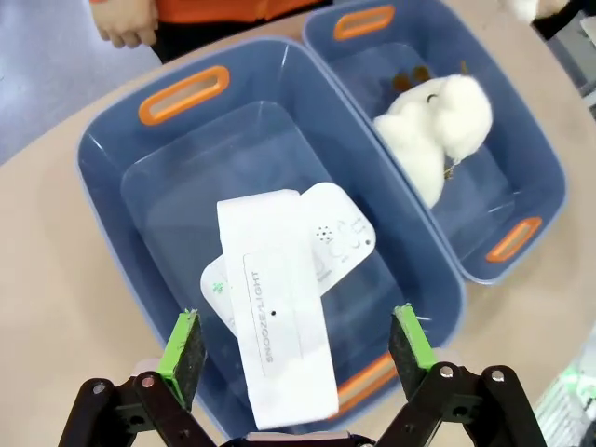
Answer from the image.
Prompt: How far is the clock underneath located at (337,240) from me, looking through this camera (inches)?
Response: 10.0 inches

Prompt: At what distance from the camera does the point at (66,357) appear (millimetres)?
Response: 252 millimetres

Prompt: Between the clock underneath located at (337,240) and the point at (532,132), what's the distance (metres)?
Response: 0.255 metres

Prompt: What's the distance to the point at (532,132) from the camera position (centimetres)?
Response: 29.5 centimetres

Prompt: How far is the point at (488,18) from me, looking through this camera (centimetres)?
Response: 45.2 centimetres

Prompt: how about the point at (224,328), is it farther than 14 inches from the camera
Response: no

